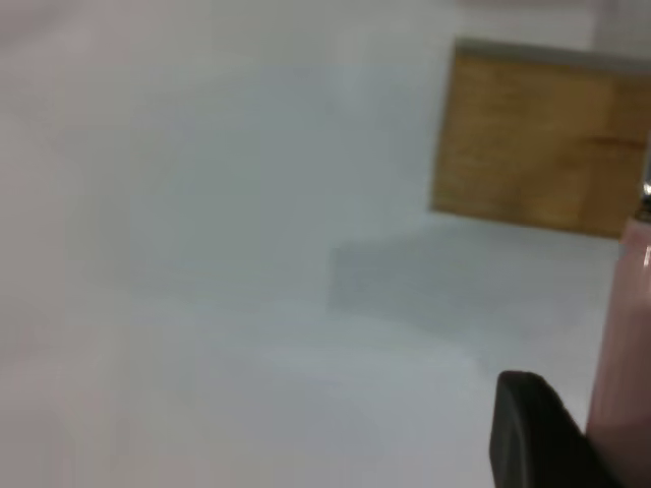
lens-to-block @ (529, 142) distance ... 14.1 centimetres.
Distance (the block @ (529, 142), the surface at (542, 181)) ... 1.0 centimetres.
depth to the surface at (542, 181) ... 14.4 centimetres.
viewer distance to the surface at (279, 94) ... 17.7 centimetres.
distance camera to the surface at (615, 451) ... 11.7 centimetres.
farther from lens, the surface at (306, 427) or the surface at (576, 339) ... The surface at (306, 427).
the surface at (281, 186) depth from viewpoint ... 18.8 centimetres.
